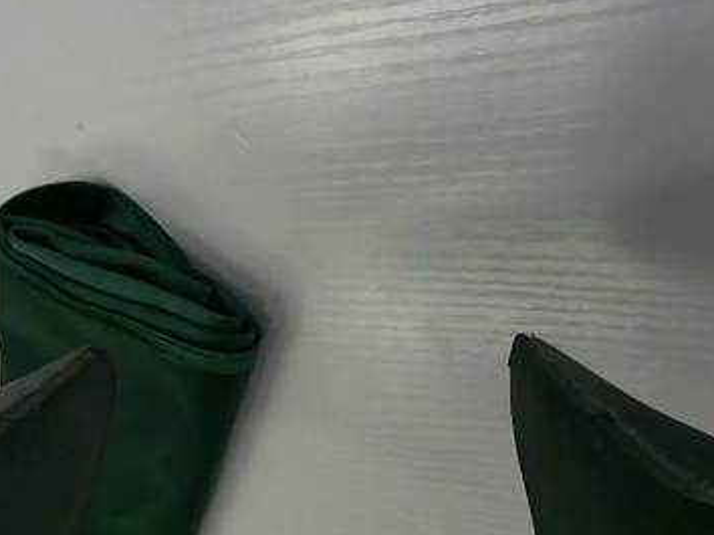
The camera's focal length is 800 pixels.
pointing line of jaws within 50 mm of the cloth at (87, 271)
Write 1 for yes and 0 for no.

0

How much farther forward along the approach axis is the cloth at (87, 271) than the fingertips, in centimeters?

5.5 cm.

